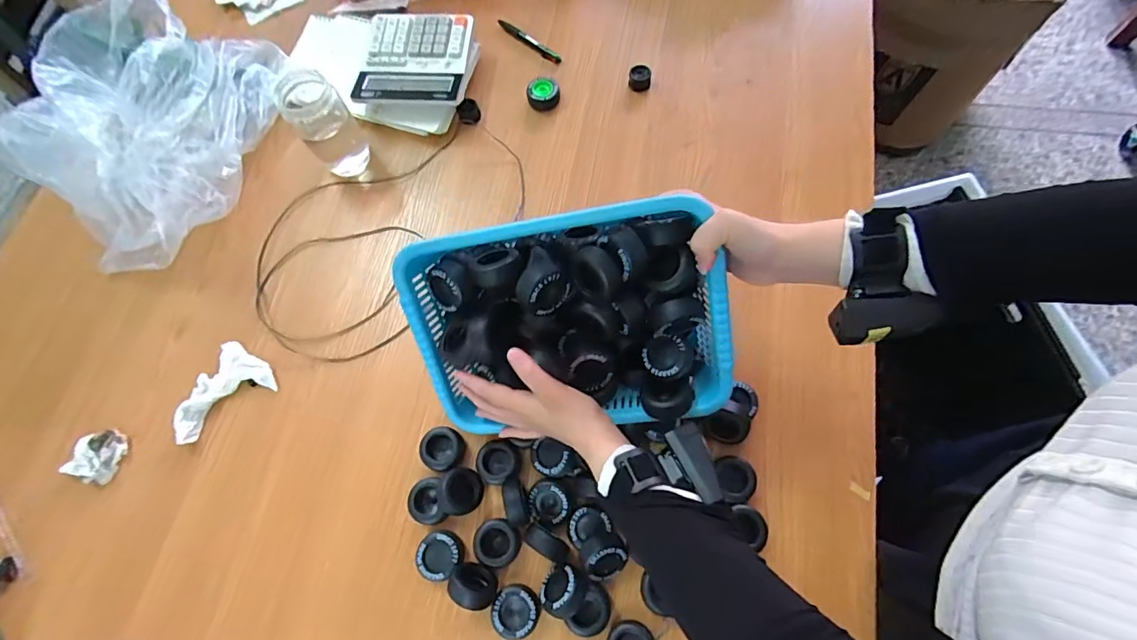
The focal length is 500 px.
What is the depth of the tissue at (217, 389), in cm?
66.4
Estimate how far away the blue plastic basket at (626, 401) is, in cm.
49.7
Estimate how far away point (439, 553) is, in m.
0.555
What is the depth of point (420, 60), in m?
0.772
